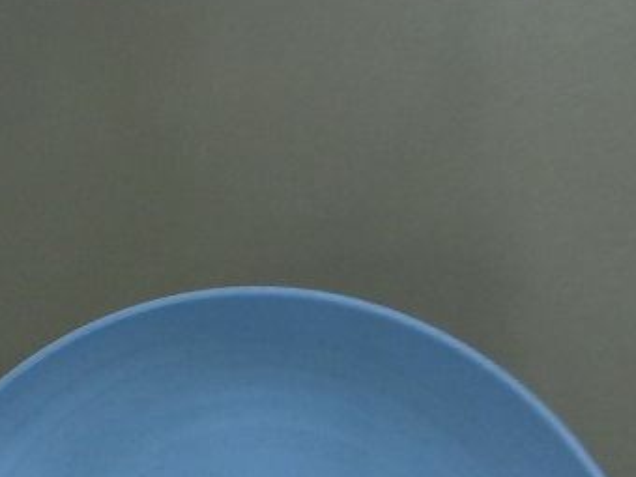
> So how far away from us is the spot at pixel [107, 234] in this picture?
279 mm
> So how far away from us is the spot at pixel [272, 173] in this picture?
280 mm
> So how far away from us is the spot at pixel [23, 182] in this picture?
283 mm
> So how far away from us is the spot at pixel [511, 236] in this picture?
272 mm
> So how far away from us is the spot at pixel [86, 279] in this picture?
276 mm
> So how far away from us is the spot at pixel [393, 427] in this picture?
255 mm
